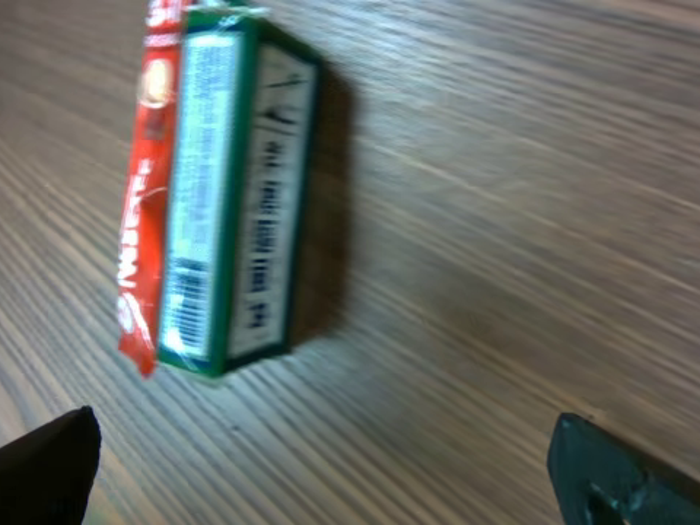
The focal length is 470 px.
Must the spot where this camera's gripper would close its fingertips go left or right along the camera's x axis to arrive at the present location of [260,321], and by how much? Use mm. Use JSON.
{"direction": "left", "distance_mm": 21}

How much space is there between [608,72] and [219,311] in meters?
0.107

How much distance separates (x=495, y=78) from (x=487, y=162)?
2.0cm

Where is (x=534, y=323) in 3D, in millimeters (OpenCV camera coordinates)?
(44, 15, 117)

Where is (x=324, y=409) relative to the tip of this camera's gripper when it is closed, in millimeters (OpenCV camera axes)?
(-3, 11, 52)

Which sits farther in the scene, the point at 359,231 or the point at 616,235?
the point at 359,231

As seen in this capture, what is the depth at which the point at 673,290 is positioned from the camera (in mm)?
103

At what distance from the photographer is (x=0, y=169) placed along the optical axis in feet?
0.754

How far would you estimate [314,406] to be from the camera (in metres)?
0.149

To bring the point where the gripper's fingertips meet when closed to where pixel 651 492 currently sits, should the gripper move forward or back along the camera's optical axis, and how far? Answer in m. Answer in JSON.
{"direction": "back", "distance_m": 0.025}

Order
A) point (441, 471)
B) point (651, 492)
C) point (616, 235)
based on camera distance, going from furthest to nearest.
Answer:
1. point (441, 471)
2. point (616, 235)
3. point (651, 492)

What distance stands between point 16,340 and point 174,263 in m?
0.172

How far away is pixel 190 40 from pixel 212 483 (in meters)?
0.150

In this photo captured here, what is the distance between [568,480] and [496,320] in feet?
0.131

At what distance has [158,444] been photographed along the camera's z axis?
0.186m

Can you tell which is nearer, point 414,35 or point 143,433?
point 414,35

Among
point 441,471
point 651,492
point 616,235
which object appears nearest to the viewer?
point 651,492

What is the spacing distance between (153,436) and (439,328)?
0.130 m

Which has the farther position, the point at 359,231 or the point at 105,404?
the point at 105,404

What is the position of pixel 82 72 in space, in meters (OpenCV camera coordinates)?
(-0.113, -0.080, 0.192)

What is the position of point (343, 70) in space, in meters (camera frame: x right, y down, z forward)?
(-0.002, -0.055, 0.135)

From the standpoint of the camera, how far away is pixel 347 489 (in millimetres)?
145

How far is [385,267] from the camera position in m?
0.134

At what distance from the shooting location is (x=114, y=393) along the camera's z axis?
19.8cm

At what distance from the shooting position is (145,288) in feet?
0.534

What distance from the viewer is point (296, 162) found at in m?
0.136

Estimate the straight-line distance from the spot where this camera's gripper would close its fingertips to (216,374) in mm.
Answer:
43
